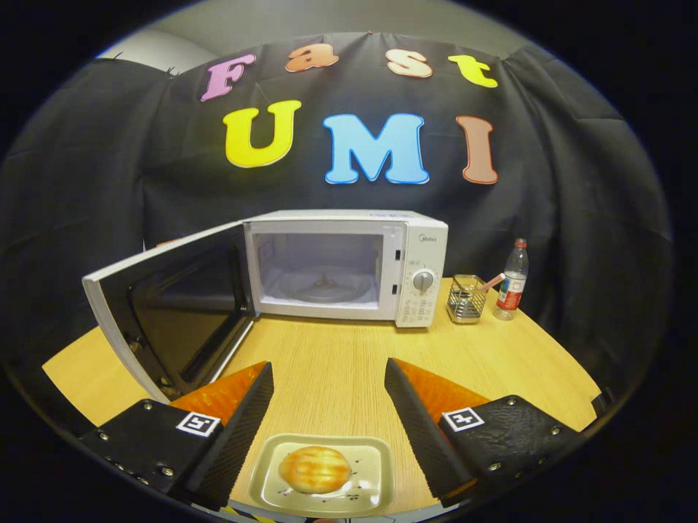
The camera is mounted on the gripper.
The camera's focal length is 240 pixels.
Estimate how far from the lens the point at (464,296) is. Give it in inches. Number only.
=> 19
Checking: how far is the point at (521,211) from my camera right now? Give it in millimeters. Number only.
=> 654
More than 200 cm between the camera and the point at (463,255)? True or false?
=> false
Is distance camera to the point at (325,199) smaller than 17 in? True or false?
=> false
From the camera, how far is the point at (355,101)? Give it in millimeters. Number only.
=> 659
